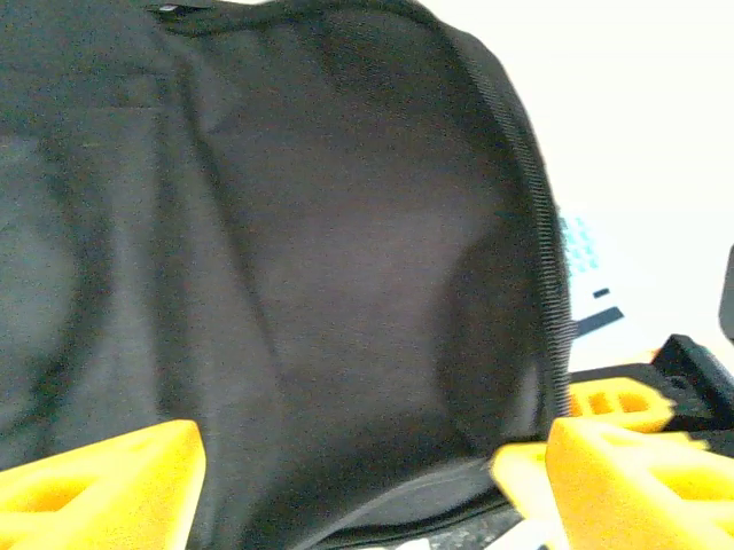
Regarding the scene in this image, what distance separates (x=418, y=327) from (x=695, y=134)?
2.099ft

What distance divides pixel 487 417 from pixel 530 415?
0.064ft

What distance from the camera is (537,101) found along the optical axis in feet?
1.677

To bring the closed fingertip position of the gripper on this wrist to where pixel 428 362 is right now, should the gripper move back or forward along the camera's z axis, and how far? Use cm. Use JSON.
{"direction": "forward", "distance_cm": 10.6}

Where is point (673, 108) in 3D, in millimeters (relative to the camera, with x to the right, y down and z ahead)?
(436, -237, 635)

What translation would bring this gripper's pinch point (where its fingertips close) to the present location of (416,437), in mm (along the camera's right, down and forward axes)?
(20, 36, 102)

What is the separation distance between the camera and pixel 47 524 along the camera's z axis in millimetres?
58

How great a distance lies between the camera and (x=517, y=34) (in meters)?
0.504

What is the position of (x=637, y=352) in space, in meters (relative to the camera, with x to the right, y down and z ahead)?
(0.337, 0.098, 0.560)

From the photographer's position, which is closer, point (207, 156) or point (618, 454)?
point (618, 454)

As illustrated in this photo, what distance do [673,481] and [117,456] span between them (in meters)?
0.091

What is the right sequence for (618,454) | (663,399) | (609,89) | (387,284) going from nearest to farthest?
1. (618,454)
2. (663,399)
3. (387,284)
4. (609,89)

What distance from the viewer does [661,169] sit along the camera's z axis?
61.6 centimetres

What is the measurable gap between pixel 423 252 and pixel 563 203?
0.381 metres

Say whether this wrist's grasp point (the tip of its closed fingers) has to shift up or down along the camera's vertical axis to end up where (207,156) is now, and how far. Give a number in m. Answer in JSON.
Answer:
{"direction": "up", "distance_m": 0.097}

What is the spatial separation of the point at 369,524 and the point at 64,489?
0.596ft

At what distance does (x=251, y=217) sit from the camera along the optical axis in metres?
0.233

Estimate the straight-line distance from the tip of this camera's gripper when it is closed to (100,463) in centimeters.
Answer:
5.0

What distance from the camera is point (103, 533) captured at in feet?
0.204

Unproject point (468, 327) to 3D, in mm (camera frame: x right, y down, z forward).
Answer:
(42, 22, 189)

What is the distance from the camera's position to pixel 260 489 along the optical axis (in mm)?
218

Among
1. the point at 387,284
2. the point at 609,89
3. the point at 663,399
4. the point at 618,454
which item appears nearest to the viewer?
the point at 618,454

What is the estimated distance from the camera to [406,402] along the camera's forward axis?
0.659 ft

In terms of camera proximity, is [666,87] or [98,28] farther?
[666,87]

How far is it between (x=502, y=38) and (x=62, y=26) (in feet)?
1.405

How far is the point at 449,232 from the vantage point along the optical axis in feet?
0.652

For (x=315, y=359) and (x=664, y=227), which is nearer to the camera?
(x=315, y=359)
